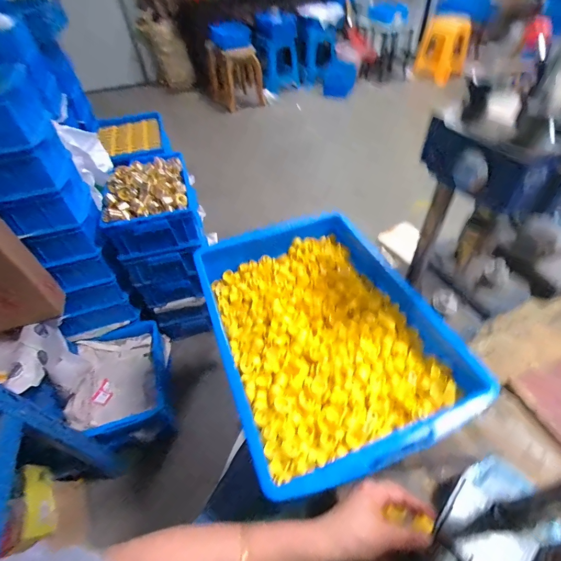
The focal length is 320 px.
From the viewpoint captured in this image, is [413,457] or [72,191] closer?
[413,457]

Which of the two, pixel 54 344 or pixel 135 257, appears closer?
pixel 54 344

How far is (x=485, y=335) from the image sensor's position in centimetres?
63.6

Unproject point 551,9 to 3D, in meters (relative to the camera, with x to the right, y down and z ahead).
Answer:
(1.553, -1.556, 1.838)

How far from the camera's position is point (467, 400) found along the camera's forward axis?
0.451 m

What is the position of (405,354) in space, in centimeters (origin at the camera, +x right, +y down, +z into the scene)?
(21.5, 12.7, 55.0)

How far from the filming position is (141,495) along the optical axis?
1.030m

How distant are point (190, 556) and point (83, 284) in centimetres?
89.9

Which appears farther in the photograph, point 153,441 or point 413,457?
point 153,441

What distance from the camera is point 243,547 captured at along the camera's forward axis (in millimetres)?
336

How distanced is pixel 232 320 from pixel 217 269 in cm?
12.9

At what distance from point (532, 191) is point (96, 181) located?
4.620 feet

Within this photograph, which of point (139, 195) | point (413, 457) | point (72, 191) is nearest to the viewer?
point (413, 457)

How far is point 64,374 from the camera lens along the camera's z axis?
0.850 metres

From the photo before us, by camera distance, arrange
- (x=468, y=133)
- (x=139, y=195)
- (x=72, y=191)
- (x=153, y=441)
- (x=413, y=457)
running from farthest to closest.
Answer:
(x=153, y=441), (x=139, y=195), (x=72, y=191), (x=413, y=457), (x=468, y=133)

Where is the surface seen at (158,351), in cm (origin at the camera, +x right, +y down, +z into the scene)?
(-42.1, 24.6, 110.6)

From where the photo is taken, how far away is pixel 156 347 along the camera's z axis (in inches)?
43.21

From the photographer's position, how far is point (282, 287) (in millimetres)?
674

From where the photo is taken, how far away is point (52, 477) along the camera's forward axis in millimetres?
863

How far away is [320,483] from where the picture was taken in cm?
38.7

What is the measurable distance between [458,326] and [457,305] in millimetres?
39

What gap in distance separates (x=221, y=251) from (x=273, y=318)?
0.632 ft

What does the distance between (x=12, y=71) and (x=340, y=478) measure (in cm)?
99.6
